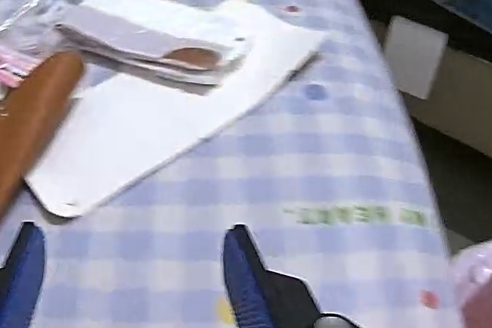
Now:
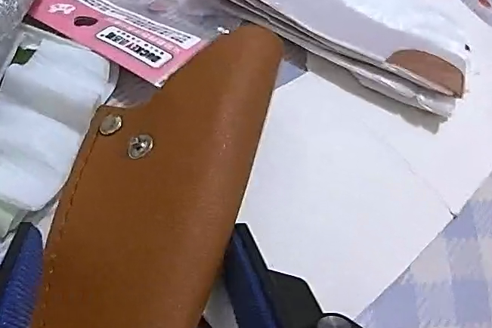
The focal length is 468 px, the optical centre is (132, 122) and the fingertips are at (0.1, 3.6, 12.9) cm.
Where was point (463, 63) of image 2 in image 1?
[226, 49]
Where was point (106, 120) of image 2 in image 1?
out of view
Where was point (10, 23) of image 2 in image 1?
out of view
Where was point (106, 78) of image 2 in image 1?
out of view
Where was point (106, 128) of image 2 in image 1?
out of view
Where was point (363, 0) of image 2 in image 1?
[163, 23]
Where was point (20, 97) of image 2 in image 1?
out of view
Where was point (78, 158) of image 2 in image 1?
out of view
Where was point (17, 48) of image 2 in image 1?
out of view
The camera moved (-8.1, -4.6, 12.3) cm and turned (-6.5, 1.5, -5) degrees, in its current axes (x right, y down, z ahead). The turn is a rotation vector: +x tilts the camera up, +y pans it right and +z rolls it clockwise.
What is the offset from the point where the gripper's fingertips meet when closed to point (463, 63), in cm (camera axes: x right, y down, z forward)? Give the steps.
In image 1: (226, 49)
Lens distortion: too large to triangulate
Depth ~ 15.5 cm
Right of the camera ~ 13.5 cm
Down from the camera ~ -2.4 cm
Offset = (right, down, depth) - fingertips = (13.5, -2.4, 15.5) - (0.1, 3.6, 12.9) = (13.4, -6.0, 2.6) cm
Between the fingers? no
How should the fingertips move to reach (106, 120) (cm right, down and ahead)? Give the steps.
In image 1: out of view, so can't triangulate
Depth ~ 14.4 cm
Right of the camera = (x - centre x) * depth / focal length = (106 - 132) * 14.4 / 468 = -0.8 cm
Down from the camera = (y - centre y) * depth / focal length = (120 - 122) * 14.4 / 468 = -0.1 cm
Offset = (right, down, depth) - fingertips = (-0.8, -0.1, 14.4) - (0.1, 3.6, 12.9) = (-0.9, -3.7, 1.5) cm
Between the fingers? no
